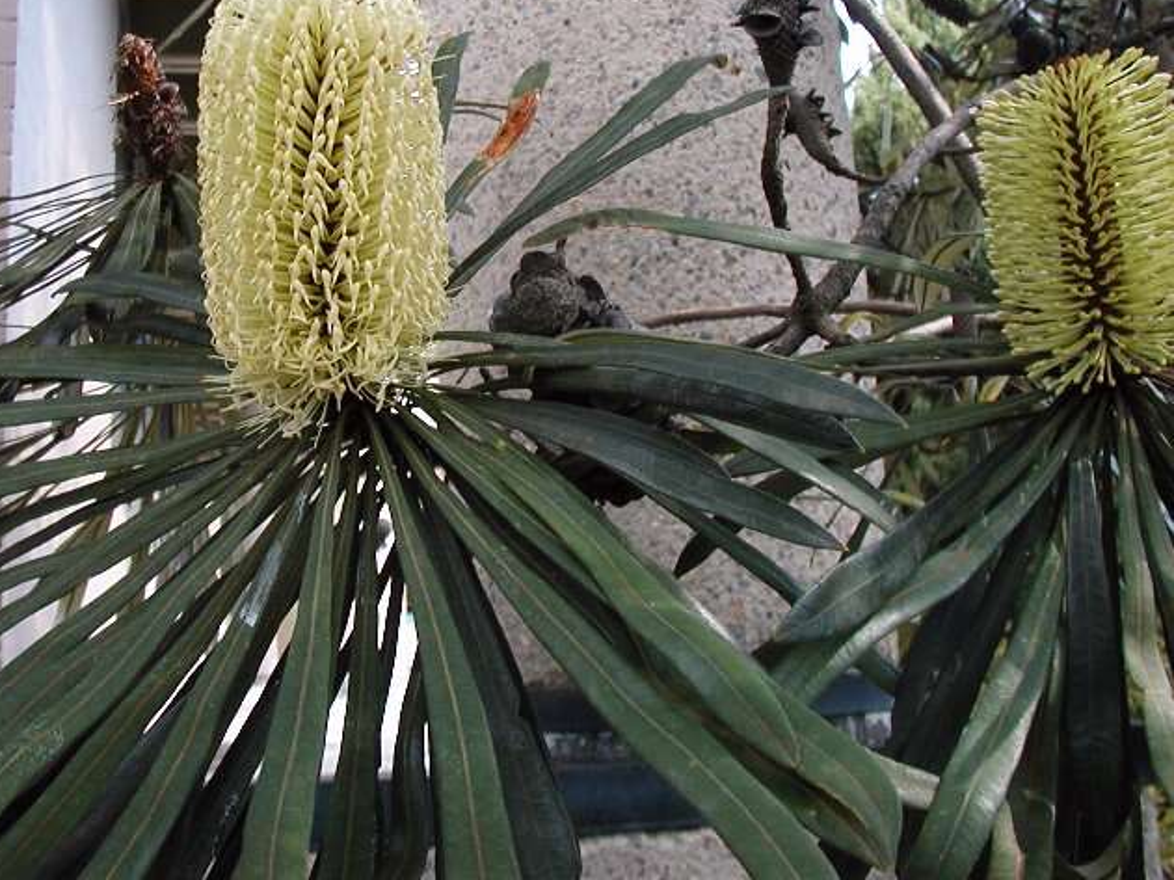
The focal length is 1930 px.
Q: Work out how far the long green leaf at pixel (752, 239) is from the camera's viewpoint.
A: about 29.9 inches
